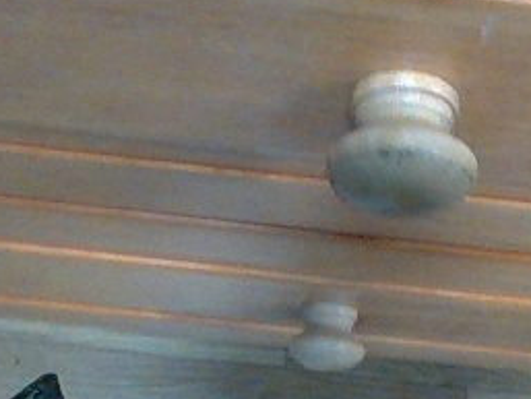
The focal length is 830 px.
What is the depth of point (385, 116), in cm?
13.1
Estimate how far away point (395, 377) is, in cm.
45.4
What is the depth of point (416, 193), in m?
0.134
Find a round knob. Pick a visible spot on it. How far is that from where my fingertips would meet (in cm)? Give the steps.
Where the fingertips would meet: at (385, 397), depth ≈ 10.0 cm
Round knob: at (399, 166), depth ≈ 12.9 cm
Forward = object depth − fingertip depth = 12.9 − 10.0 = 2.9 cm
Right of the fingertips ≈ 0.5 cm
Down from the fingertips ≈ -3.0 cm
Straight-line distance = √(forward² + right² + down²) = √(2.9² + 0.5² + (-3.0)²) = 4.2 cm
